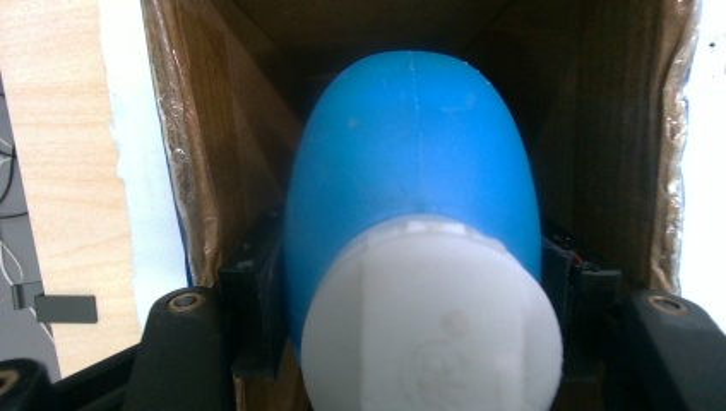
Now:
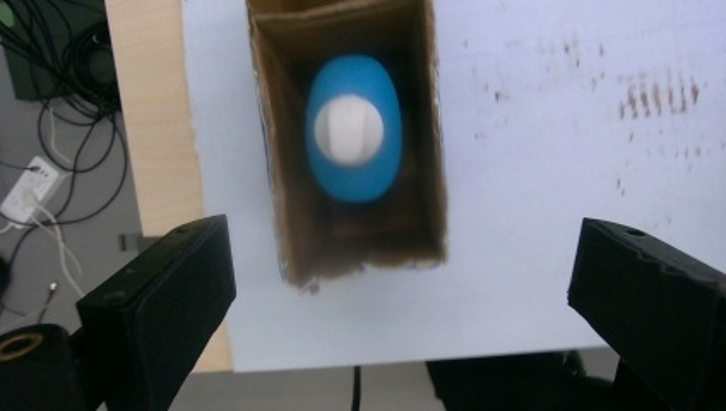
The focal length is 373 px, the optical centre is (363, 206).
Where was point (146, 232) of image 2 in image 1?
[48, 289]
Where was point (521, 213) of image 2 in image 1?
hidden
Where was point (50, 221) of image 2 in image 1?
out of view
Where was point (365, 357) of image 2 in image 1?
out of view
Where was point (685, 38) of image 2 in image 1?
out of view
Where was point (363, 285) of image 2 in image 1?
hidden
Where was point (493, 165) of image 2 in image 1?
hidden
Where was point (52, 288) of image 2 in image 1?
out of view
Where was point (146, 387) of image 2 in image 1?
on the gripper
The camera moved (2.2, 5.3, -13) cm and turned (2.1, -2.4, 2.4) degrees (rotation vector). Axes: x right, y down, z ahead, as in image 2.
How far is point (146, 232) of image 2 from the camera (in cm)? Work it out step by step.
Match in image 1: (48, 289)
Lens distortion: small
With the camera's turn undone = (48, 289) rotated by (-2.1, 2.4, -2.4) degrees = (75, 313)
Parallax in y = 313 - 232 = 81 px
Pixels from centre = 313 - 206 = 107 px
Depth = (focal length · move down - pixels from centre · move ahead) / parallax = (373 · 5.3 - 107 · (-13)) / 81 = (1976.9 - (-1391)) / 81 = 3367.9 / 81 = 41.6 cm
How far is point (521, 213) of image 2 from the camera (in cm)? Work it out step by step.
Match in image 1: hidden, so can't triangulate
Depth ≈ 36.4 cm
